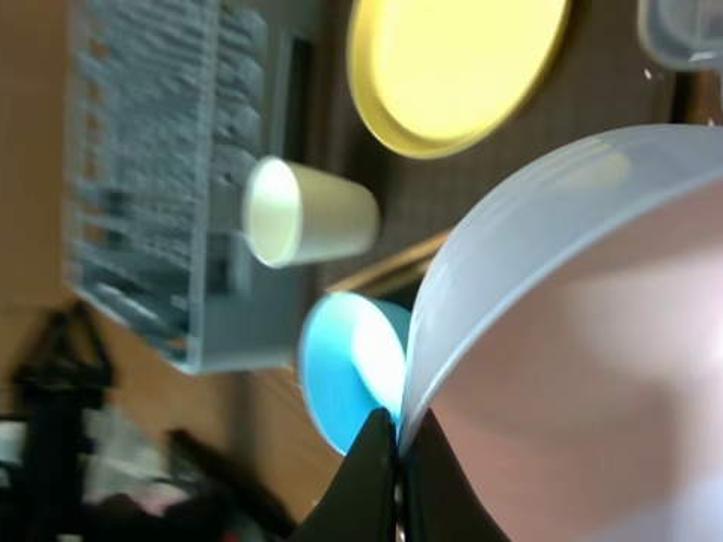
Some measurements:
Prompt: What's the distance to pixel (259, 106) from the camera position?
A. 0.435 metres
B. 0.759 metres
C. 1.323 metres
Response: A.

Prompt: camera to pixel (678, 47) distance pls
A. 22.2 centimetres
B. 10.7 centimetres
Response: A.

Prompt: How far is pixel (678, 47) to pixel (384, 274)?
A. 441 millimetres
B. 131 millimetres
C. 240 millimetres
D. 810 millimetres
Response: C.

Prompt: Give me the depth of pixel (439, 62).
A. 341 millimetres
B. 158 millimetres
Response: A.

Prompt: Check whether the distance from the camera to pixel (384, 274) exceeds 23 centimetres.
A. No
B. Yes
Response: B.

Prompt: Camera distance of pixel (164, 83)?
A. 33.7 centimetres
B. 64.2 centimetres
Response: B.

